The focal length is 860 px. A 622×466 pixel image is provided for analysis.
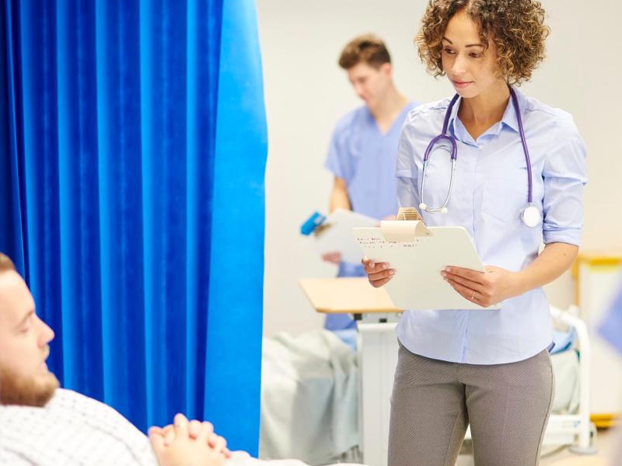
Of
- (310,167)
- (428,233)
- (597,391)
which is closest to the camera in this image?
(428,233)

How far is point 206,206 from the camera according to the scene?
1932mm

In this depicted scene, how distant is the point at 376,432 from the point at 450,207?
141cm

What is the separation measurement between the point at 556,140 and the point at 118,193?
966mm

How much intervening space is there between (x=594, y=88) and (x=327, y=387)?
239 centimetres

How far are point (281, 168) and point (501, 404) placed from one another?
3096 millimetres

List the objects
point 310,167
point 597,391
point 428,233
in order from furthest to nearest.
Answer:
point 310,167, point 597,391, point 428,233

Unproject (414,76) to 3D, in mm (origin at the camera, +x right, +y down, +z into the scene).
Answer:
(576, -876, 4777)

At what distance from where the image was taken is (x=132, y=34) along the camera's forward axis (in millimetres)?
1893

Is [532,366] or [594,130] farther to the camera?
[594,130]

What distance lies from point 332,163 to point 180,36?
2243 millimetres

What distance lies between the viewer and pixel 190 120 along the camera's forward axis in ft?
6.25

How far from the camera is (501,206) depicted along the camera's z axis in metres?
1.84

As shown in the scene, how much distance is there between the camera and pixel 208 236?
1.94 metres

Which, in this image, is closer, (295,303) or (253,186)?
(253,186)

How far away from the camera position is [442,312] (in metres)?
1.88

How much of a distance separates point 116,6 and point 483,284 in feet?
3.24

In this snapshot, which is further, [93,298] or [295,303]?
[295,303]

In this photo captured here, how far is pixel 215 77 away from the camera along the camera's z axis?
191 cm

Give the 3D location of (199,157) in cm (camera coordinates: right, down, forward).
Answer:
(-25, -17, 193)

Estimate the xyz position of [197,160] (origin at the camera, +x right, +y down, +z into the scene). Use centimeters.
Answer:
(-25, -16, 193)

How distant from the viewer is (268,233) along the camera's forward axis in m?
4.81

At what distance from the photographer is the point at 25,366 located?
1.44 metres
